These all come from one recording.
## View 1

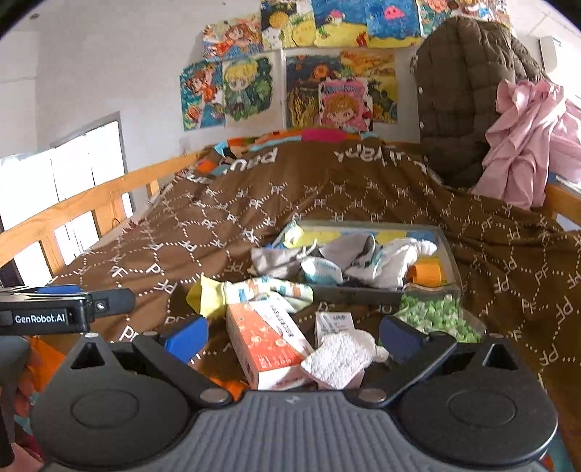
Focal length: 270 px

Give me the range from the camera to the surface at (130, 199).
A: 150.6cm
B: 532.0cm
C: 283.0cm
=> A
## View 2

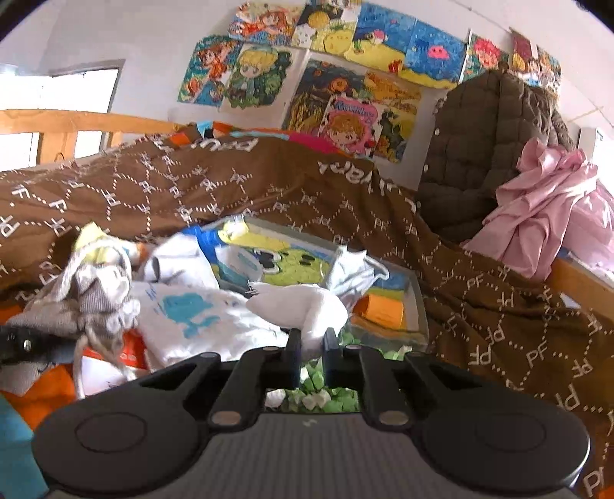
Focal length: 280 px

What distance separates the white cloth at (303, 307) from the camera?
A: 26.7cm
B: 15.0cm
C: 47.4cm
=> B
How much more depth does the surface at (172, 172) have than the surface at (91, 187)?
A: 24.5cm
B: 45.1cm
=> A
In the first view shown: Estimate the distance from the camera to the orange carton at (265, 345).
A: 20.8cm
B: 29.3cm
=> B
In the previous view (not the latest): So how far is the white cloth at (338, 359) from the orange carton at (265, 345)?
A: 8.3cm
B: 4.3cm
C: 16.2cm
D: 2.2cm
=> A
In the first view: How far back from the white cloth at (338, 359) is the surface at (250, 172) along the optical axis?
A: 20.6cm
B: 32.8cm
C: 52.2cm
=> C
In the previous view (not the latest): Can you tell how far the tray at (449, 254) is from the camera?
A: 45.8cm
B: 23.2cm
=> A
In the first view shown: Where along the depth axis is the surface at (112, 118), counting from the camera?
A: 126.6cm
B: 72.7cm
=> A
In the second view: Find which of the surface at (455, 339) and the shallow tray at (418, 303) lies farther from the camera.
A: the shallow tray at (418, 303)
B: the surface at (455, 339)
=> A
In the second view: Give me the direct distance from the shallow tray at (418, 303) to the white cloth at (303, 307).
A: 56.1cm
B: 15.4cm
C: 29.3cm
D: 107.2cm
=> C
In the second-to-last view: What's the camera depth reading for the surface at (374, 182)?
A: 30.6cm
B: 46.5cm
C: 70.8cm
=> C
